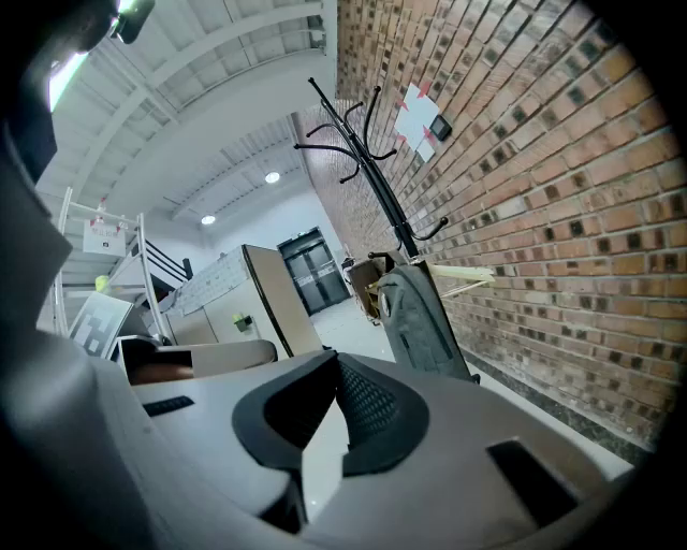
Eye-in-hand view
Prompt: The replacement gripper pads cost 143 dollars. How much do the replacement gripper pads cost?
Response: The replacement gripper pads cost 143 dollars.

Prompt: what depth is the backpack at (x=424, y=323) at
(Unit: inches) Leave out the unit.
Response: 12.9

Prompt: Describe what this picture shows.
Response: A wide-angle view from a gripper shows an indoor space with a coat rack and a bag beside a wall on the right, a partition and a metal frame on the left, and a dark double door in the background.

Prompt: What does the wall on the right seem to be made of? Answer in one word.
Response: Brick

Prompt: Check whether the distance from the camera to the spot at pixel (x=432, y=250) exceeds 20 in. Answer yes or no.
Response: yes

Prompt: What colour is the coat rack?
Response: black

